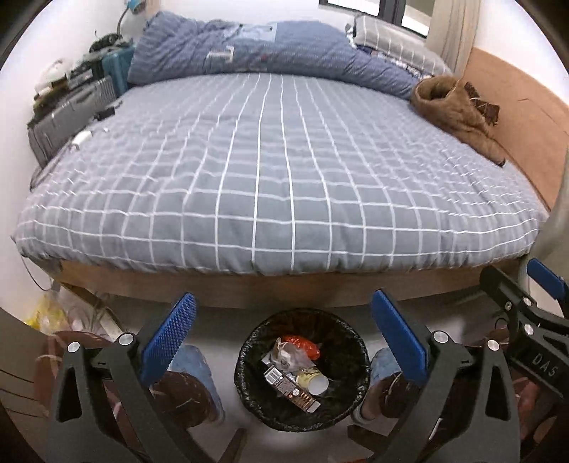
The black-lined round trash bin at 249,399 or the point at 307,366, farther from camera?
the point at 307,366
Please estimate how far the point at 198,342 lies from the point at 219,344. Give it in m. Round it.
0.07 meters
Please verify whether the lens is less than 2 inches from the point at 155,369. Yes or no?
no
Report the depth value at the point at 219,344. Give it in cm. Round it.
62 centimeters
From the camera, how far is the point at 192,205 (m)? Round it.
0.27 meters
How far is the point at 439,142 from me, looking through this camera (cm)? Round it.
52 centimeters
